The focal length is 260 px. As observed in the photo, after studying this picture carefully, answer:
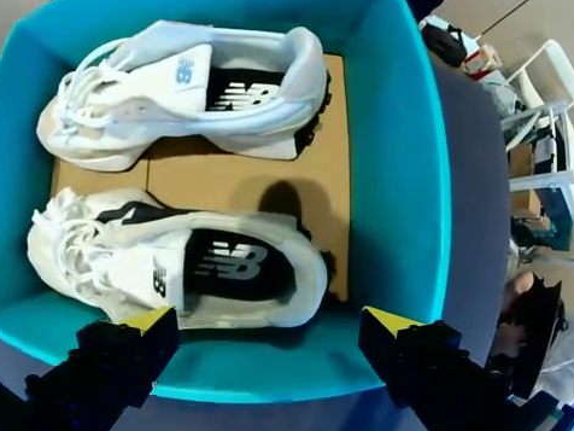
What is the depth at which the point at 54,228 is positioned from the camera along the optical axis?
0.144 meters

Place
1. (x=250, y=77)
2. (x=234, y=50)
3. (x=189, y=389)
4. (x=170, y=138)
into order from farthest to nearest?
(x=170, y=138)
(x=250, y=77)
(x=234, y=50)
(x=189, y=389)

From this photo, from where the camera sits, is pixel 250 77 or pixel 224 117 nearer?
pixel 224 117

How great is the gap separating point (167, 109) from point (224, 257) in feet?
0.393

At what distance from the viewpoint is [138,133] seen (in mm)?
155

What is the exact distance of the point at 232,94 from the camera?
200 mm

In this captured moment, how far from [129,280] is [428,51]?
1.878 m

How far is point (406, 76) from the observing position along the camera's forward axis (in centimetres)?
14.4

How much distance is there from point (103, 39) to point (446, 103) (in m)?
0.447

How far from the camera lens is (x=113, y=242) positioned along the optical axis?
0.139 m

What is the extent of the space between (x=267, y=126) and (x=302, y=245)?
3.41 inches

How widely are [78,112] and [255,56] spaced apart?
0.485ft

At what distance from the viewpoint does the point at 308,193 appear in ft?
0.823

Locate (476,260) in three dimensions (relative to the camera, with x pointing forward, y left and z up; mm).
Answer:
(289, -276, -63)

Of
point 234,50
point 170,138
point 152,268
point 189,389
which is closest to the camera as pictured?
point 189,389

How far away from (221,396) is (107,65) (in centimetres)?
24.4

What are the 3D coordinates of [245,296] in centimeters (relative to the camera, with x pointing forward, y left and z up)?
(19.0, 3.2, -6.3)

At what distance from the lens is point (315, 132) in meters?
0.253

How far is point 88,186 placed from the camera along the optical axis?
8.53 inches

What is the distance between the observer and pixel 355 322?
0.199 metres

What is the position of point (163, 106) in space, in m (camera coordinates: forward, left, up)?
(0.125, 0.071, 0.064)

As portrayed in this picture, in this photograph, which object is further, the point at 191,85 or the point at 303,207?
the point at 303,207

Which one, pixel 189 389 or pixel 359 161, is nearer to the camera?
pixel 189 389
